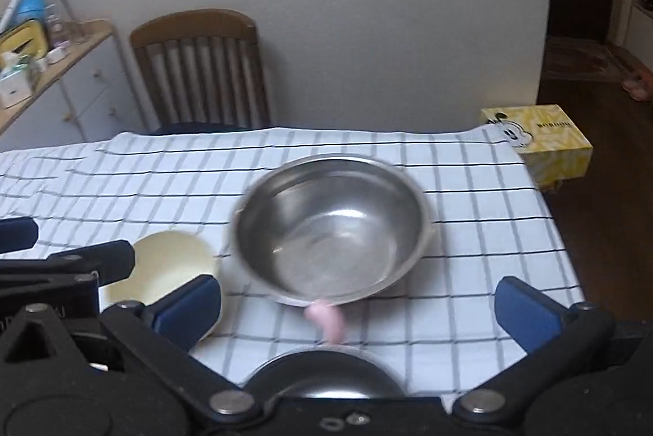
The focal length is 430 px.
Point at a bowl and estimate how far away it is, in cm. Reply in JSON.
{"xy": [331, 228], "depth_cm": 44.7}
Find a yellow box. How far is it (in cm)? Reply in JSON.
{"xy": [553, 148], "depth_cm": 107.5}
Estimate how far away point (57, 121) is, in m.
0.878
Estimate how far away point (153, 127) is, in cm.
132.4
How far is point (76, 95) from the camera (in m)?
0.949
